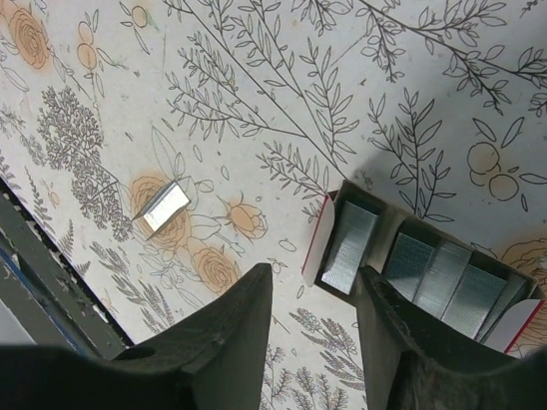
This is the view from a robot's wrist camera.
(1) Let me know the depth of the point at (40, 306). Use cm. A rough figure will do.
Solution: The depth of the point at (40, 306) is 34 cm.
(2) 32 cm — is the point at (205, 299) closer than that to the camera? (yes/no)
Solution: Yes.
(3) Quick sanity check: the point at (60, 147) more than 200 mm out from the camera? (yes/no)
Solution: Yes.
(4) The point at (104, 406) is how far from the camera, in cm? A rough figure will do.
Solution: In this image, the depth of the point at (104, 406) is roughly 4 cm.
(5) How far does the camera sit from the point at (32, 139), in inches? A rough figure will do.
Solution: The point at (32, 139) is at a depth of 10 in.
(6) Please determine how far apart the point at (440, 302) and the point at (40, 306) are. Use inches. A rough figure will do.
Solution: Between the point at (440, 302) and the point at (40, 306), the distance is 12 in.
